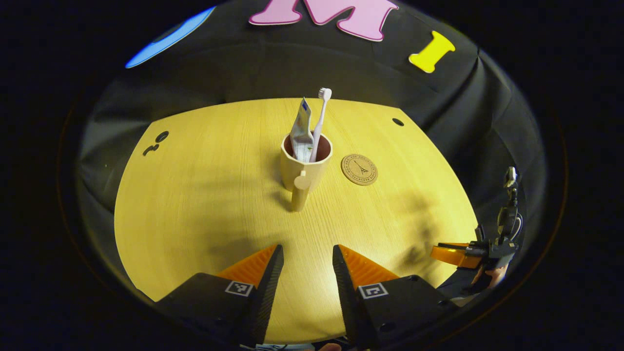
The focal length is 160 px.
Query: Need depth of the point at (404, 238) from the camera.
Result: 26.6 cm
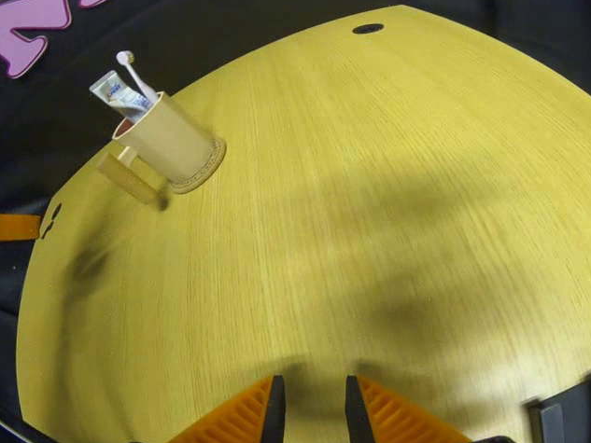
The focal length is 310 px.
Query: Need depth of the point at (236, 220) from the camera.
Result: 26.4 cm
